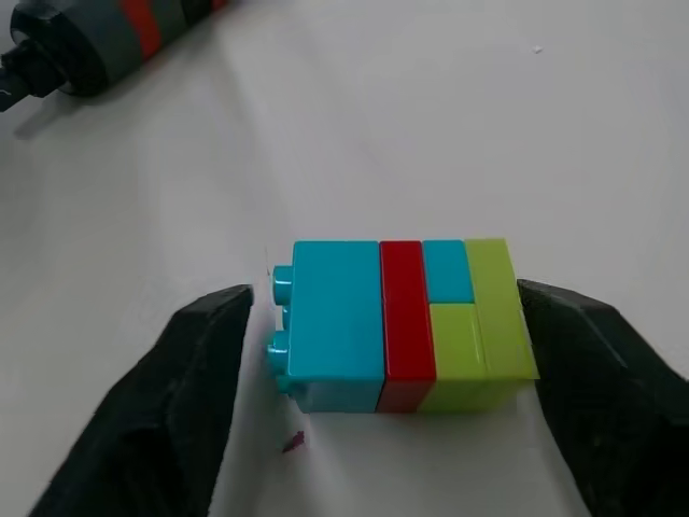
[request] depth from camera for the surface at (188, 396)
Give it in metres. Digits only.
[reply] 0.062
[request] Where along the depth axis is the surface at (124, 293), counting from the camera (metres)? Digits only.
[reply] 0.121
[request] Camera-to-surface at (304, 44) range (metres)? Digits only.
[reply] 0.178
[request] Can you tell me which is farther away, the surface at (406, 206) or the surface at (363, 281)?
[reply] surface at (406, 206)
[request] What is the distance between the camera and the surface at (447, 359) (metres)? Digits only.
[reply] 0.081
